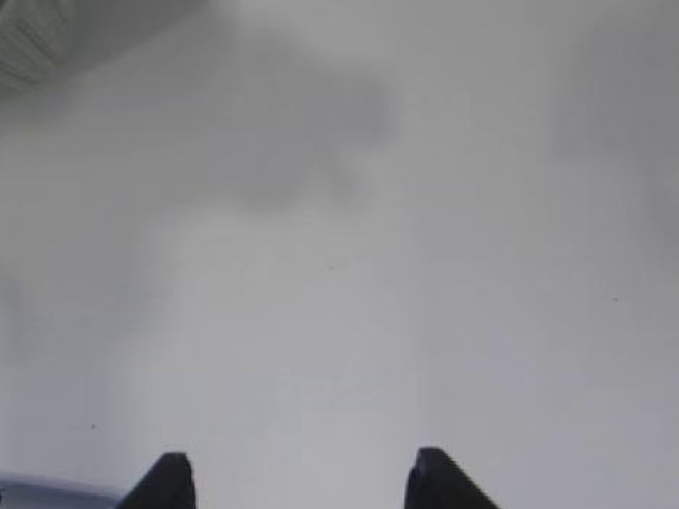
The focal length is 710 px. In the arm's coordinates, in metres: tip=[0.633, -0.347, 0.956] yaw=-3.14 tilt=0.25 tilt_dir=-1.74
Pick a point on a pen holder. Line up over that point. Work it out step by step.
Pen holder: at (8, 50)
Spot straight below the gripper: (272, 311)
Gap right in the picture ≈ -0.071 m
Gap up in the picture ≈ 0.083 m
Picture right, in the arm's axes = (cos(yaw), sin(yaw)) = (cos(-3.14), sin(-3.14)) = (-1.000, -0.002)
Picture up, in the arm's axes = (-sin(yaw), cos(yaw)) = (0.002, -1.000)
Move = gap right · picture right + gap up · picture up = -0.071 · (-1.000, -0.002) + 0.083 · (0.002, -1.000) = (0.071, -0.083) m
Target = tip + move = (0.633, -0.347) + (0.071, -0.083) = (0.704, -0.430) m
Distance to move = √(0.071² + (-0.083)²) = 0.109 m
Lined up before moving (within 0.02 m)? 0.109 ≥ 0.02, so no
